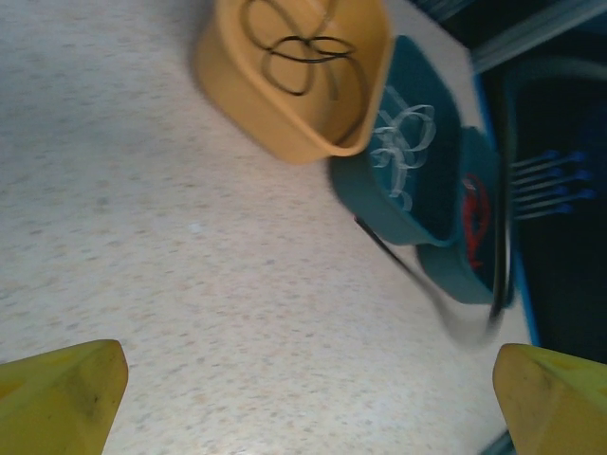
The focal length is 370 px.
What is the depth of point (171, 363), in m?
0.241
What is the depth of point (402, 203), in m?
0.463
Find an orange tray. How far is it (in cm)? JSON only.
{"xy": [294, 68], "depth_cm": 38.4}
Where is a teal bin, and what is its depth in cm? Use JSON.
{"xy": [399, 185], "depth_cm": 46.2}
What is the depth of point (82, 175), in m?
0.230
